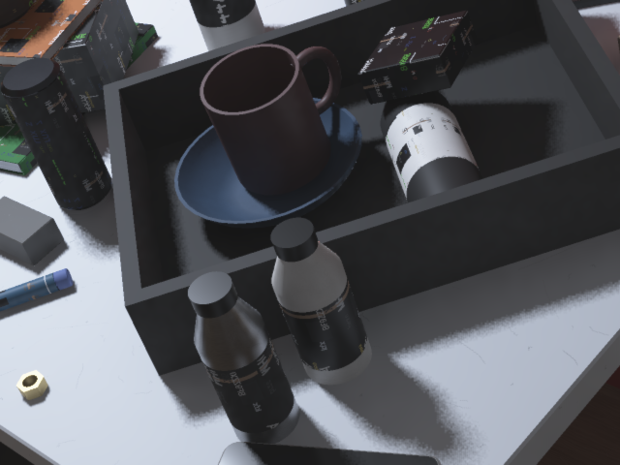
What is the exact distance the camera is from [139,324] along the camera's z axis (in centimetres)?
102.6

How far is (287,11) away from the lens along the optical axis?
1404 mm

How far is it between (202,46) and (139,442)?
50.7 centimetres

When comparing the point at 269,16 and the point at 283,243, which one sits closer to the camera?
the point at 283,243

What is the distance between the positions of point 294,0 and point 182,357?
494mm

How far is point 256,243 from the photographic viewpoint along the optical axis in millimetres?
1142

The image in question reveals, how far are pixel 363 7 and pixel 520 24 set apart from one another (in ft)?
0.48

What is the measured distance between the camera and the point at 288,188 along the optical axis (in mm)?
1160

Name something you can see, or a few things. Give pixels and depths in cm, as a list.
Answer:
- block (26,232): 119.6 cm
- mug (276,129): 111.6 cm

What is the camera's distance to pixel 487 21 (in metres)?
1.25

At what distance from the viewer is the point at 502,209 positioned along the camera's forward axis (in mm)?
1016

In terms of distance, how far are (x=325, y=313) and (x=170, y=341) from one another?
14.2cm

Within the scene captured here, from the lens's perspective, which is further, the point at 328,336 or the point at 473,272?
the point at 473,272

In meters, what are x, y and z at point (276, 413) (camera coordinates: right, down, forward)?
(-0.023, 0.124, 0.964)

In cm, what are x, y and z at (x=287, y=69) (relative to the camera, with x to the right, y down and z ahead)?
(-1.9, -13.5, 116.1)

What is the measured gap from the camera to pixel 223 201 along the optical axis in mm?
1184

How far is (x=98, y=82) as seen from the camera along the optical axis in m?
1.31

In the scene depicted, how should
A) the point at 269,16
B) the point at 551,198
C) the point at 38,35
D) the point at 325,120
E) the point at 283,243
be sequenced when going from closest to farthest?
the point at 283,243
the point at 551,198
the point at 325,120
the point at 38,35
the point at 269,16
